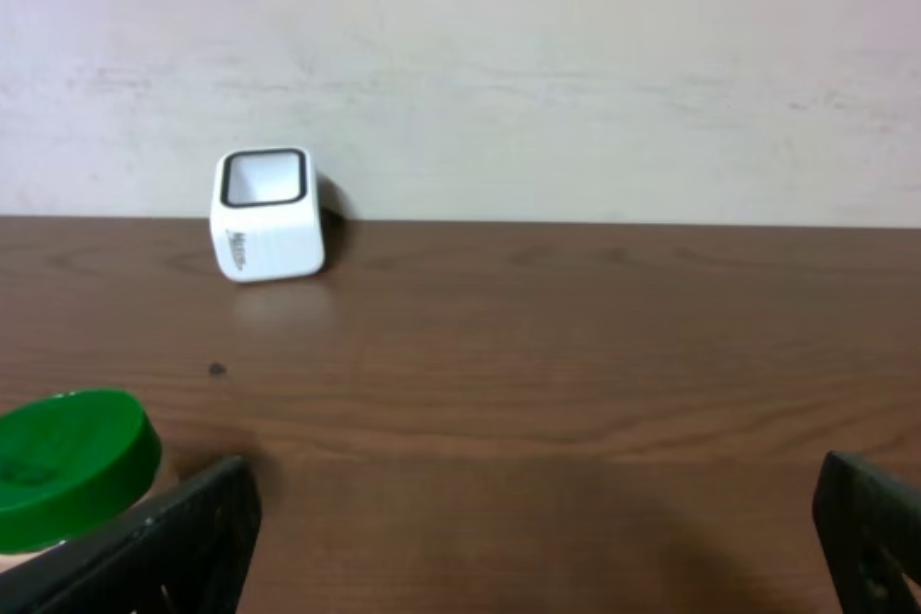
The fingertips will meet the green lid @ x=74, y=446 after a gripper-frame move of 17.5 cm left, 6.5 cm down and 9.5 cm forward.
